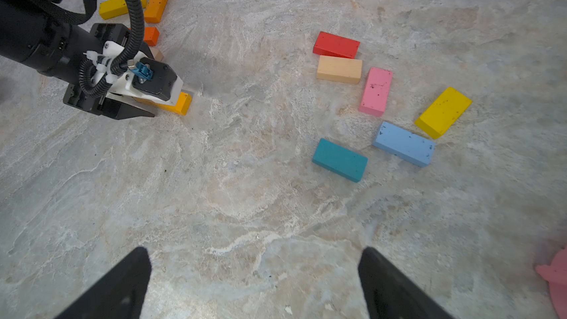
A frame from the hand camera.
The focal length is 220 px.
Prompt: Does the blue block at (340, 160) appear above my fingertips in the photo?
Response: Yes.

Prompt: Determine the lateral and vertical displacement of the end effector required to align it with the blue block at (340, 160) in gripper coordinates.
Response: Aligning the claw with the blue block at (340, 160) in the gripper's frame takes 102 mm right and 65 mm down.

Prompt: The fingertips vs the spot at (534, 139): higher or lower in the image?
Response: The fingertips are lower in the image.

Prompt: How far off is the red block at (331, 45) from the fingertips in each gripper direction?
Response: It needs 110 mm right, 47 mm up and 294 mm forward.

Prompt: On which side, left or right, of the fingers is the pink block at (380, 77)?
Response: Right, as far as I can tell.

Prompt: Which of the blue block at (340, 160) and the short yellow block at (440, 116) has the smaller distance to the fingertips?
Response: The closer one is the blue block.

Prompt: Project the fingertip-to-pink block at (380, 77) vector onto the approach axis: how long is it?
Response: Close to 245 mm.

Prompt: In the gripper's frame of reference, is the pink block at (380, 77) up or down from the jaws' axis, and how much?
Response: Nudge it 14 mm up.

